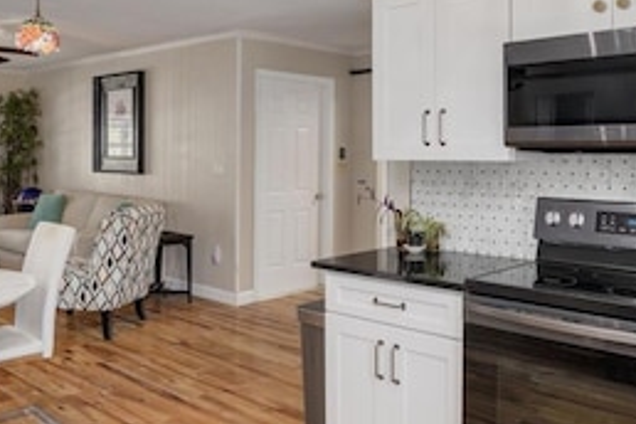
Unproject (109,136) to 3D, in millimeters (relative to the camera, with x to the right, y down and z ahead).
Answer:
(-2245, -836, 7571)

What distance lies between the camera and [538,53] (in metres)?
2.50

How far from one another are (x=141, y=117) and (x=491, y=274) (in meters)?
5.33

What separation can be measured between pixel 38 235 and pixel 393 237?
6.12 feet

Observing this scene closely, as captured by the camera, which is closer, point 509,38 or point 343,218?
point 509,38

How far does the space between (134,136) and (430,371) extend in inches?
209

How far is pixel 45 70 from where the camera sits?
8.53 metres

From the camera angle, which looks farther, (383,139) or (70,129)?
(70,129)

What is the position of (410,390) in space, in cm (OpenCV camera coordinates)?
(36, 67, 271)

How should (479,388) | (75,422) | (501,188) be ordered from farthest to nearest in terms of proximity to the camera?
(75,422) → (501,188) → (479,388)

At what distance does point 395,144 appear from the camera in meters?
3.07

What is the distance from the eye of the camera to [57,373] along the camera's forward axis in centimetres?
443

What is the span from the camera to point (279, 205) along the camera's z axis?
659 cm

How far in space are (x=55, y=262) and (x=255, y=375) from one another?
4.92ft

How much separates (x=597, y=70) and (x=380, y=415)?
155cm

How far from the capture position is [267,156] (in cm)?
643

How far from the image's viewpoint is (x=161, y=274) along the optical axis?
6.82 m

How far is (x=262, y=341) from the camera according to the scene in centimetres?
516

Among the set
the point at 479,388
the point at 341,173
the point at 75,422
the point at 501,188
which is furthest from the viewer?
the point at 341,173

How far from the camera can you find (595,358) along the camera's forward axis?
208cm

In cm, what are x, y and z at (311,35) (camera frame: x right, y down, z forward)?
(-5, -164, 633)

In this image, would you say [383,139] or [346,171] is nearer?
[383,139]

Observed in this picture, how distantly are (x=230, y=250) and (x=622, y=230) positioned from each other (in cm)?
417
